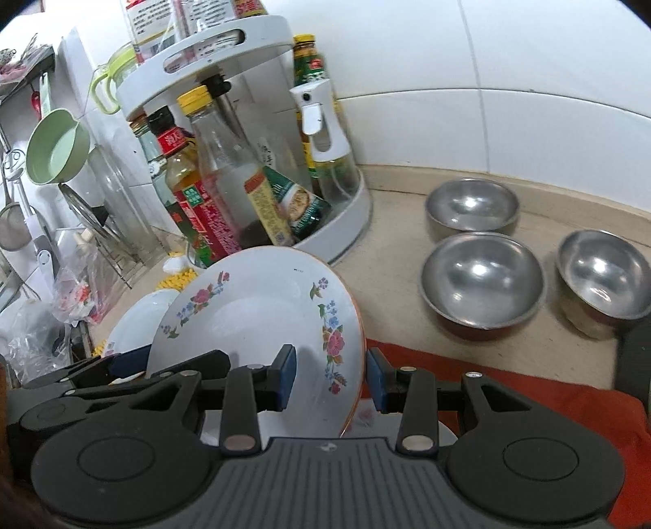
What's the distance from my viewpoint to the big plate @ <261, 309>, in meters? approximately 0.188m
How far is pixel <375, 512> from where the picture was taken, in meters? approximately 0.038m
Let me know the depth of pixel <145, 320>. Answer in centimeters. approximately 41.3cm
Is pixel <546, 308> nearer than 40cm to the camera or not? yes
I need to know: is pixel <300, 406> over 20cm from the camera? no
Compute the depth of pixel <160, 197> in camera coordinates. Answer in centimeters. approximately 38.1cm
